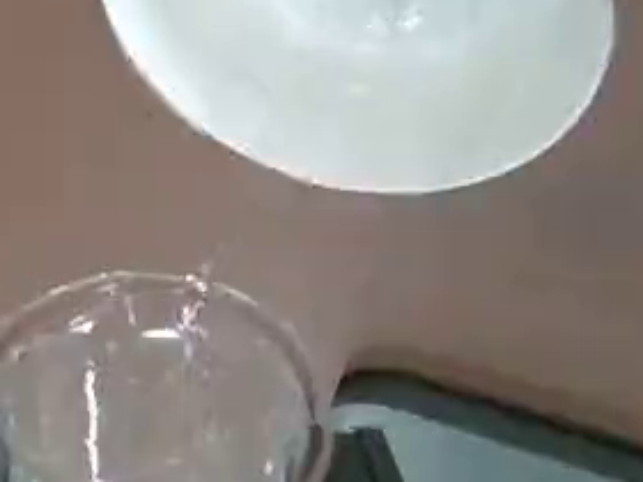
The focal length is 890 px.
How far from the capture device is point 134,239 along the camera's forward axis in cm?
40.0

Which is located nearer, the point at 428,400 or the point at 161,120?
the point at 161,120

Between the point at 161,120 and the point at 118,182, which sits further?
the point at 118,182

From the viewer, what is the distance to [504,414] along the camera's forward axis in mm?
433

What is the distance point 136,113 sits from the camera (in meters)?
0.325

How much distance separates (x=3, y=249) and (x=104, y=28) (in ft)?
0.641

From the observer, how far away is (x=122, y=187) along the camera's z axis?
0.369 metres

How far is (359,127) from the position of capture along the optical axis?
0.248 m

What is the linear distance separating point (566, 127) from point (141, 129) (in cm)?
17.5

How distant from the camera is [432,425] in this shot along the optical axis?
0.433 metres

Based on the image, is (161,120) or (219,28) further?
(161,120)

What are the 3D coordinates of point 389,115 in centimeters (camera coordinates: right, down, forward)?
(1.8, -3.4, 24.5)

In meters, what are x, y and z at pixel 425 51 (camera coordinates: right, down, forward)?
(0.027, -0.051, 0.239)

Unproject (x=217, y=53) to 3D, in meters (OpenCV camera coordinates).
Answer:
(-0.029, -0.052, 0.244)

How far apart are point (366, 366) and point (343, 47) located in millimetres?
224

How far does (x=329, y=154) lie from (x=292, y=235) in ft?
0.382

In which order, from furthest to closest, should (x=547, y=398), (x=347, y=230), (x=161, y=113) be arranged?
(x=547, y=398) → (x=347, y=230) → (x=161, y=113)

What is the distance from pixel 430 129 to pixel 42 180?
0.207m

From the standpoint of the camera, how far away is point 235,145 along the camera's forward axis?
0.250 m

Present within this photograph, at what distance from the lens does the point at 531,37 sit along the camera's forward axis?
0.212m

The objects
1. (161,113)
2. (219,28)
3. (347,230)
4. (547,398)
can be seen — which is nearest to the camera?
(219,28)

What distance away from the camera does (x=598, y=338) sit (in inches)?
14.39
